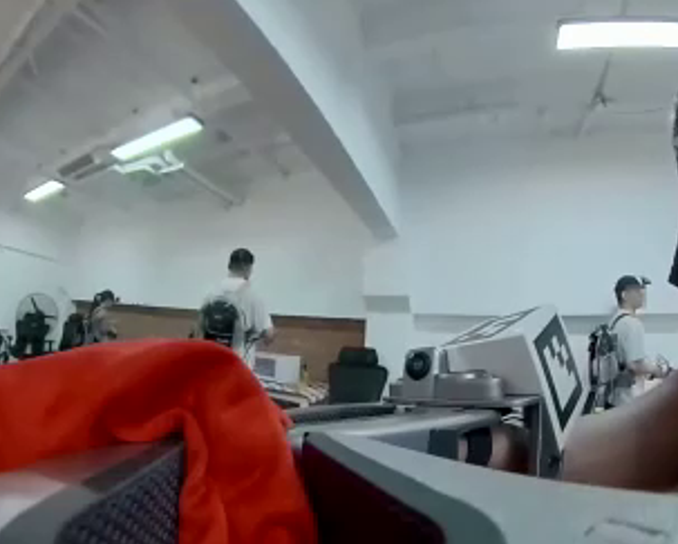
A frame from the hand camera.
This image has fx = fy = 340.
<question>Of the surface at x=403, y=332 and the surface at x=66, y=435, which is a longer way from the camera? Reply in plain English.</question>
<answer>That's the surface at x=403, y=332.</answer>
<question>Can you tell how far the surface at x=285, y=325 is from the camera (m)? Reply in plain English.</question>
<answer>That's 3.52 m.</answer>
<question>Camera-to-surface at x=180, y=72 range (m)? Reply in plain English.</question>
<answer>The depth is 2.59 m.</answer>
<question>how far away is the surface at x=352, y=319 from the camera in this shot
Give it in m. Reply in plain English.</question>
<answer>Maybe 3.39 m.</answer>
